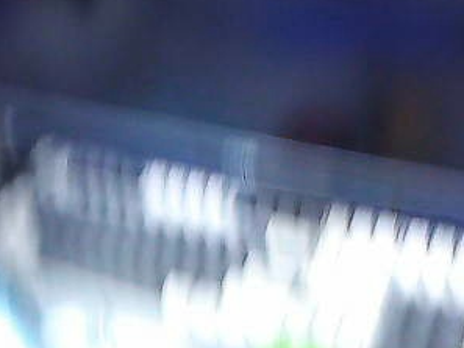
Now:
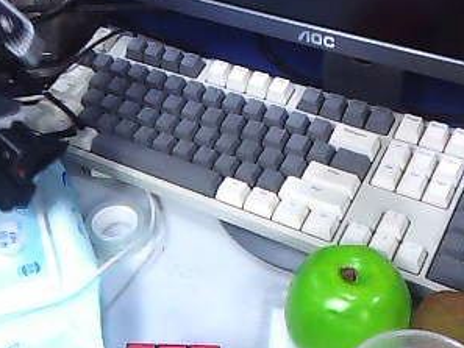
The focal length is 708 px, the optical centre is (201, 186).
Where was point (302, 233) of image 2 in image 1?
[247, 326]
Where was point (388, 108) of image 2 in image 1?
[317, 201]
